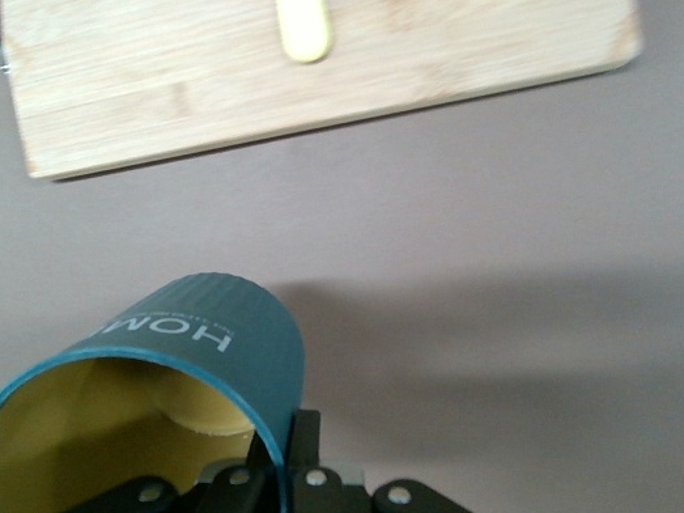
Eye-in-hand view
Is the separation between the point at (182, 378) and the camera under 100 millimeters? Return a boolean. false
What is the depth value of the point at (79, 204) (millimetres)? 298
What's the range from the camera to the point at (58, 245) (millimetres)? 301
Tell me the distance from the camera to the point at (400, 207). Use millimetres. 282
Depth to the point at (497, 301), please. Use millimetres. 281
